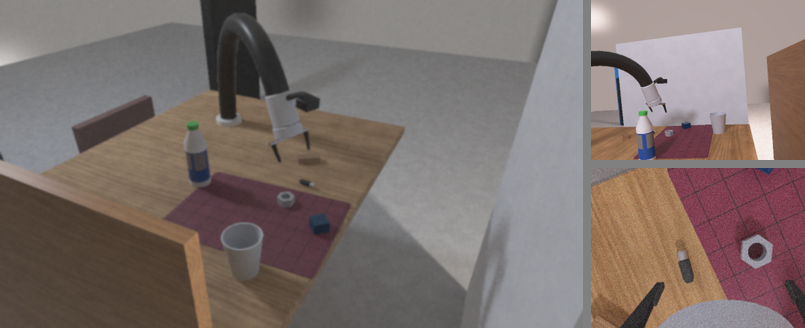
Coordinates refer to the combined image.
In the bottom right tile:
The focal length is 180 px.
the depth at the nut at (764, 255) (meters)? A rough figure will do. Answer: Approx. 0.23 m
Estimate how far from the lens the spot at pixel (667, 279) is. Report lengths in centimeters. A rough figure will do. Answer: Approx. 27 cm
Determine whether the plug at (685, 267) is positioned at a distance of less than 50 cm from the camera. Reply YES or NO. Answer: YES
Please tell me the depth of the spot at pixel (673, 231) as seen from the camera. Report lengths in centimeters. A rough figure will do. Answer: Approx. 26 cm
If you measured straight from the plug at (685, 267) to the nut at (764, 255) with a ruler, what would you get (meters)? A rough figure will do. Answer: Approx. 0.11 m
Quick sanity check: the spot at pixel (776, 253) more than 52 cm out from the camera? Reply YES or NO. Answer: NO
